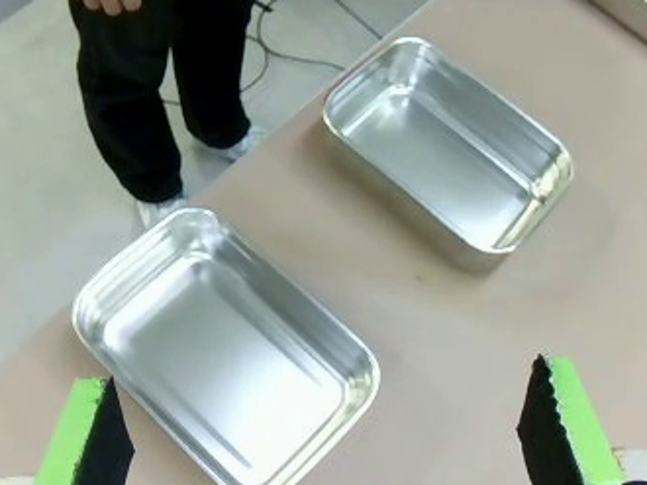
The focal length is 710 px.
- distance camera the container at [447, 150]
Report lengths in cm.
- Looks like 58.8 cm.
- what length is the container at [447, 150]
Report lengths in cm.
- 19.0 cm or so.
